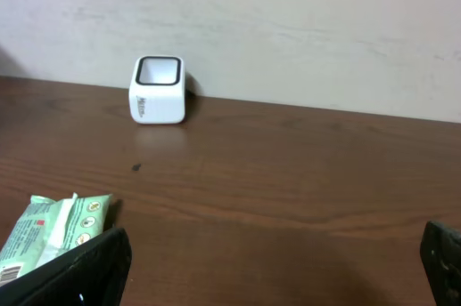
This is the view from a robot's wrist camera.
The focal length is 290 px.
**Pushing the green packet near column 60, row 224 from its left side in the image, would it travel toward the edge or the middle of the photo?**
the middle

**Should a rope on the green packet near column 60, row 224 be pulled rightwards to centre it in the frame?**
yes

